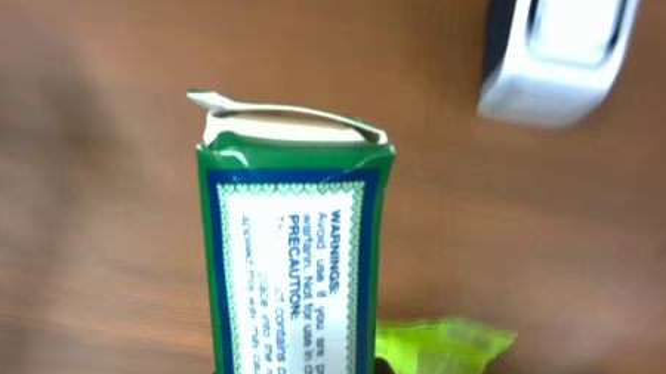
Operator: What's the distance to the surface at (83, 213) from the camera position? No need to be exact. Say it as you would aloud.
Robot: Thirteen inches
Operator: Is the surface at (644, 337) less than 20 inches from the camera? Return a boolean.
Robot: True
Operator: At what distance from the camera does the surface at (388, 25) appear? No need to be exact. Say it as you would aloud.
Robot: Sixteen inches
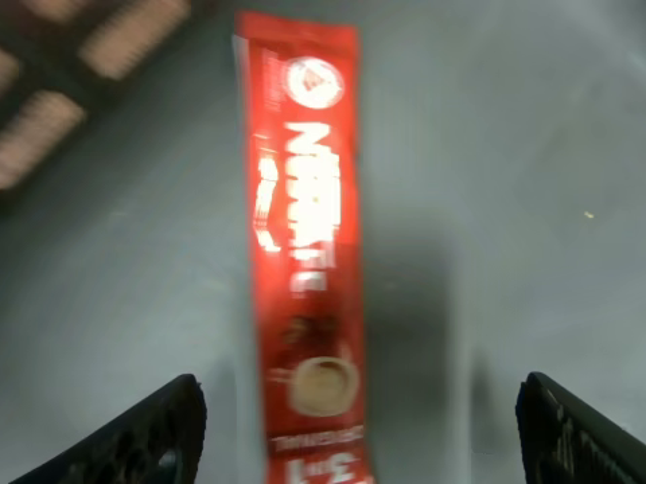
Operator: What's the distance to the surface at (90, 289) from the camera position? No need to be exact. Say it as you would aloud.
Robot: Five inches
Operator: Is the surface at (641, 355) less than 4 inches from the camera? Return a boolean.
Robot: False
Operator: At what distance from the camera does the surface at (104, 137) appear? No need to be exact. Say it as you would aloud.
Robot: Five inches
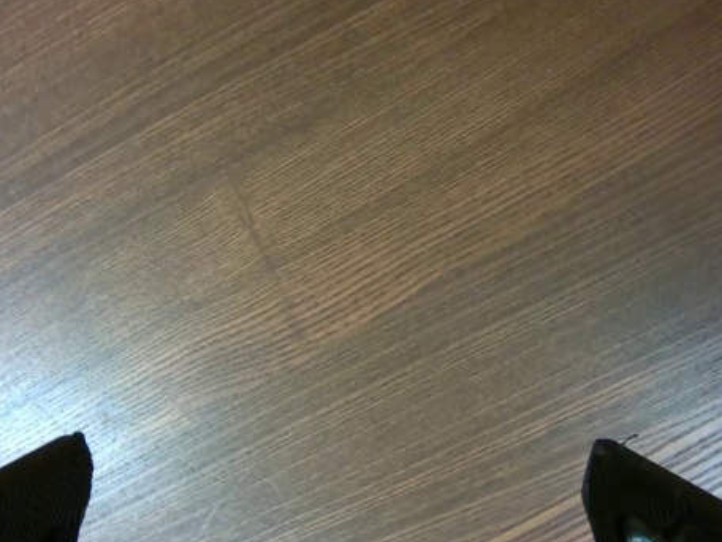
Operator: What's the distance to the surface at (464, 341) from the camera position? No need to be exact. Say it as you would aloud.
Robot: Ten inches
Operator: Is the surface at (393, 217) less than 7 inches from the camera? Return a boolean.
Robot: False
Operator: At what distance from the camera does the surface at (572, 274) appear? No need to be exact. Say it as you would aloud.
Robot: Ten inches
